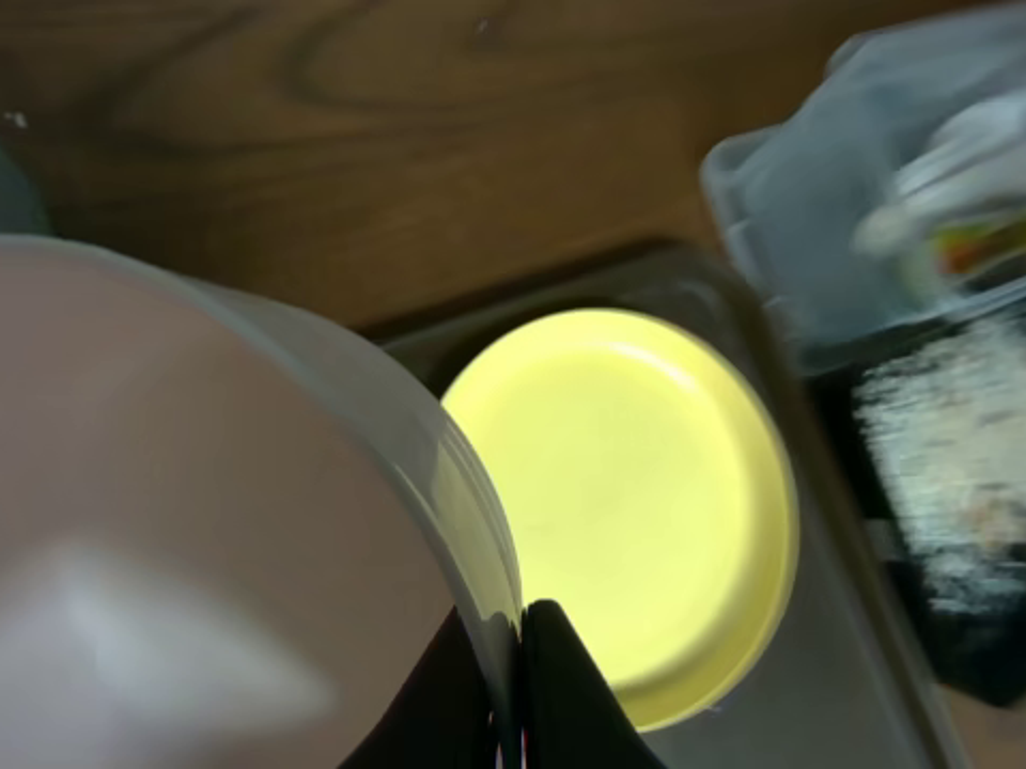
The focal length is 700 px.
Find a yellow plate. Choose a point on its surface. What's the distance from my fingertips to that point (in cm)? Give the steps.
Where the fingertips would meet: at (505, 631), depth ≈ 9.5 cm
Yellow plate: at (614, 419), depth ≈ 33.9 cm
Forward = object depth - fingertip depth = 33.9 - 9.5 = 24.4 cm
Right of the fingertips ≈ 5.1 cm
Down from the fingertips ≈ -1.7 cm
Straight-line distance = √(forward² + right² + down²) = √(24.4² + 5.1² + (-1.7)²) = 25.0 cm
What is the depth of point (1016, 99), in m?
0.46
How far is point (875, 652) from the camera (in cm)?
36.1
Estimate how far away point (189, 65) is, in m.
0.32
